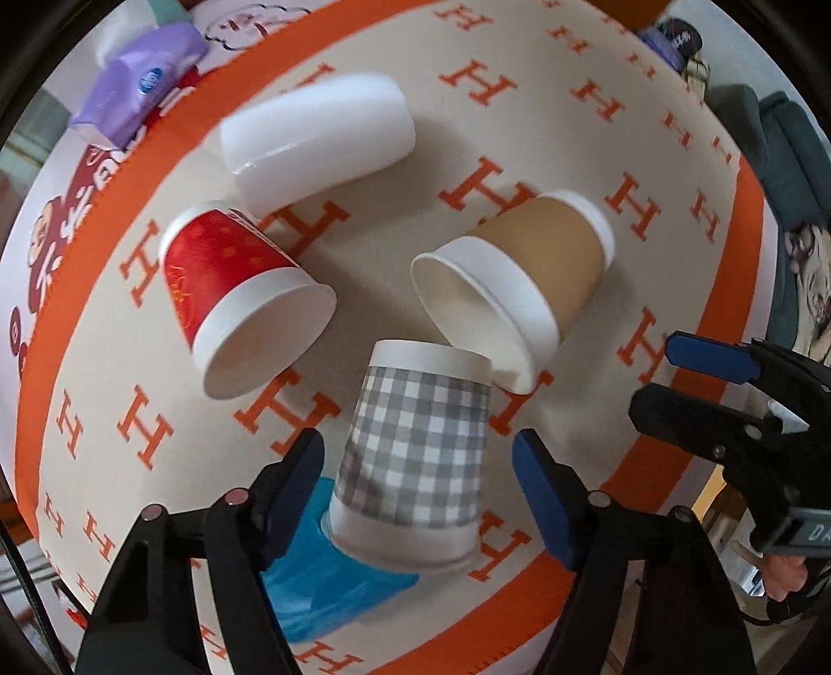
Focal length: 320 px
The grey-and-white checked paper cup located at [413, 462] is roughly 5.7 centimetres across.
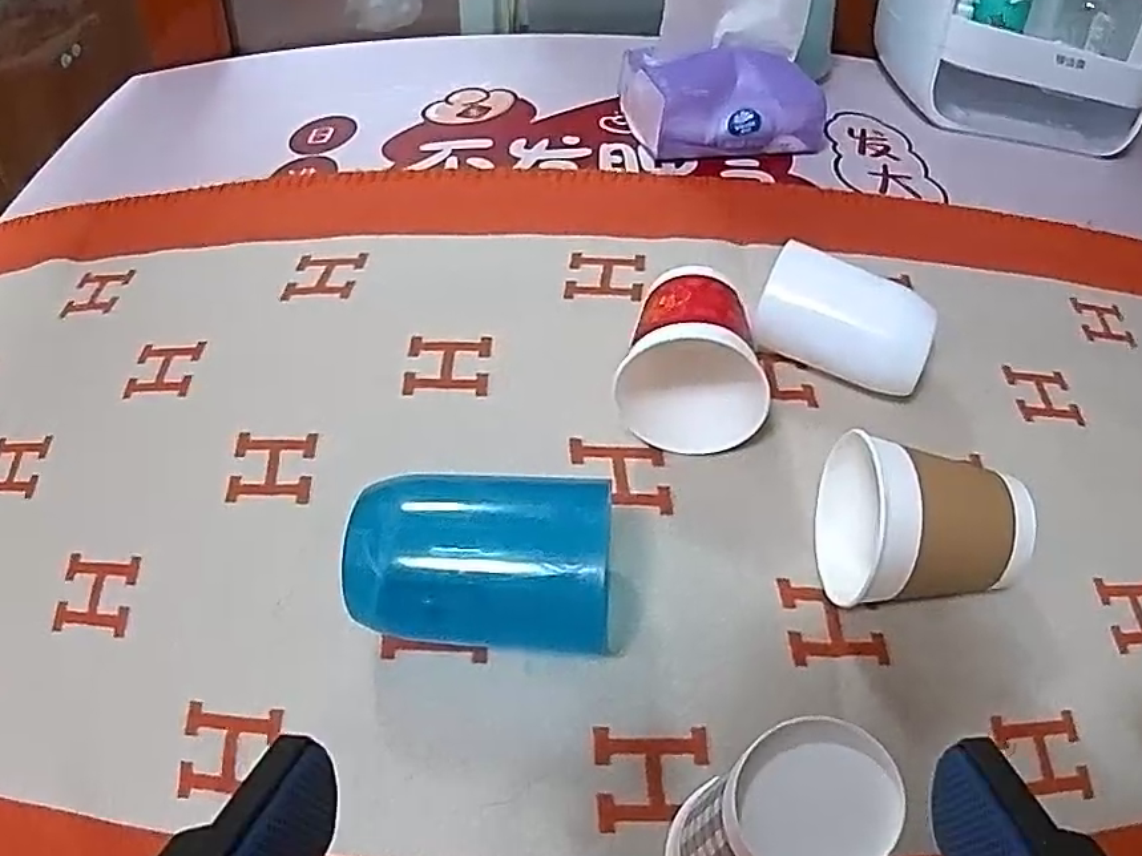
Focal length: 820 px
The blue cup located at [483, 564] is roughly 6.7 centimetres across.
